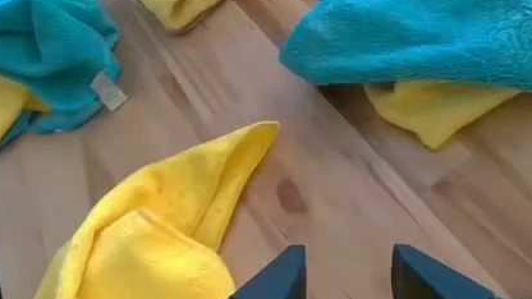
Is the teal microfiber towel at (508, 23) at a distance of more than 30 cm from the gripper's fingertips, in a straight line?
No.
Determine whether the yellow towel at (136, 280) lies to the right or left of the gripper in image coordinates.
Left.
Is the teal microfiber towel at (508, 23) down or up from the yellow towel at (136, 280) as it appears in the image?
Up.
